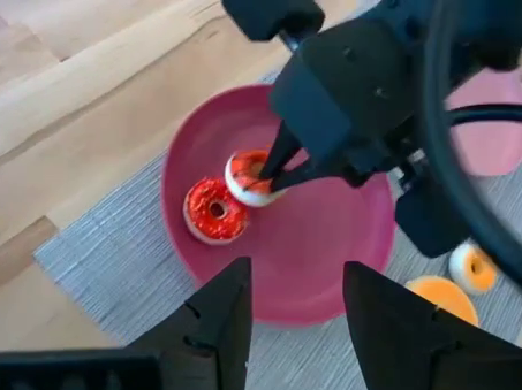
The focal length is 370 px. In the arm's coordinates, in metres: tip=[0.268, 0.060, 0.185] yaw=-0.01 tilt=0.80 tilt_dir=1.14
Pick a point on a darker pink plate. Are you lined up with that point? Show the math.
Darker pink plate: at (326, 226)
Going straight down, the gripper lands at: (181, 325)
Gap right in the picture ~ 0.122 m
Gap up in the picture ~ 0.089 m
Picture right, in the arm's axes = (cos(yaw), sin(yaw)) = (cos(-0.01), sin(-0.01)) = (1.000, -0.010)
Picture up, in the arm's axes = (-sin(yaw), cos(yaw)) = (0.010, 1.000)
Move = gap right * picture right + gap up * picture up = 0.122 * (1.000, -0.010) + 0.089 * (0.010, 1.000) = (0.123, 0.088) m
New position = tip + move = (0.268, 0.060) + (0.123, 0.088) = (0.391, 0.148) m
Distance to move = sqrt(0.123**2 + 0.088**2) = 0.151 m
Lined up (within 0.02 m)? 0.151 >= 0.02, so no
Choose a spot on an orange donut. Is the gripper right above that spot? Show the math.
Orange donut: at (216, 216)
Going straight down, the gripper lands at: (181, 325)
Gap right in the picture ~ 0.016 m
Gap up in the picture ~ 0.081 m
Picture right, in the arm's axes = (cos(yaw), sin(yaw)) = (cos(-0.01), sin(-0.01)) = (1.000, -0.010)
Picture up, in the arm's axes = (-sin(yaw), cos(yaw)) = (0.010, 1.000)
Move = gap right * picture right + gap up * picture up = 0.016 * (1.000, -0.010) + 0.081 * (0.010, 1.000) = (0.017, 0.081) m
New position = tip + move = (0.268, 0.060) + (0.017, 0.081) = (0.285, 0.141) m
Distance to move = sqrt(0.017**2 + 0.081**2) = 0.083 m
Lined up (within 0.02 m)? 0.083 >= 0.02, so no
